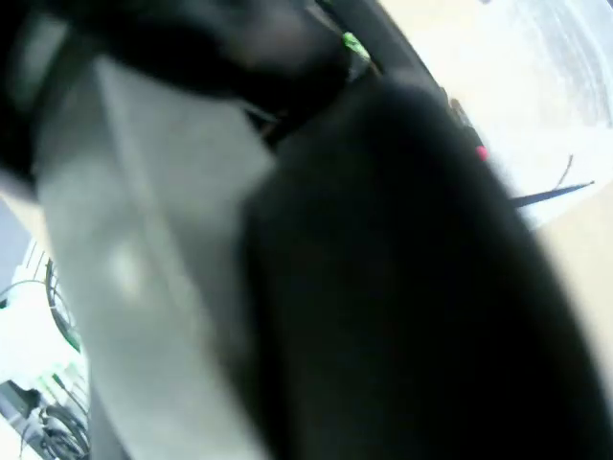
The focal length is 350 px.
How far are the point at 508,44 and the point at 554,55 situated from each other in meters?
0.072

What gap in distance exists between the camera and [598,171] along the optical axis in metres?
0.332

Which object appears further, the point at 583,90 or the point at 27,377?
the point at 27,377

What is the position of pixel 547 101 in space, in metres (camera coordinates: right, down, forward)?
(0.288, -0.162, 0.326)

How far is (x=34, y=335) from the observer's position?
481 mm

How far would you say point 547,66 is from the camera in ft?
1.046

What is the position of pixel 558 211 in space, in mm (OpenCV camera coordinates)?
(305, -30, 345)

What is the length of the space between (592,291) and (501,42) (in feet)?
1.130

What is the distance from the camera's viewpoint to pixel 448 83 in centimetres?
33.4

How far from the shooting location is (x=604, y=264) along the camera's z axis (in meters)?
0.349

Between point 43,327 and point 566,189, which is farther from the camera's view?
point 43,327

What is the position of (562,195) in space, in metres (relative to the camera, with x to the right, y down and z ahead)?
(0.310, -0.049, 0.341)

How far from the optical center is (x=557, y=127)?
1.081ft

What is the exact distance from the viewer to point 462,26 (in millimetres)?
322

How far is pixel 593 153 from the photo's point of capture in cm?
32.9

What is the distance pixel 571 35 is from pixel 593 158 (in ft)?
0.550

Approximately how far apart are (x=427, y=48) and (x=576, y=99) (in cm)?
21.0

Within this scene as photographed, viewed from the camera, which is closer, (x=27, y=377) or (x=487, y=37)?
(x=487, y=37)

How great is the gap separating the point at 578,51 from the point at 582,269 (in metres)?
0.291

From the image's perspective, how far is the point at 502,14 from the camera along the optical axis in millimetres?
314

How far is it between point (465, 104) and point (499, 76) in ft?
0.202
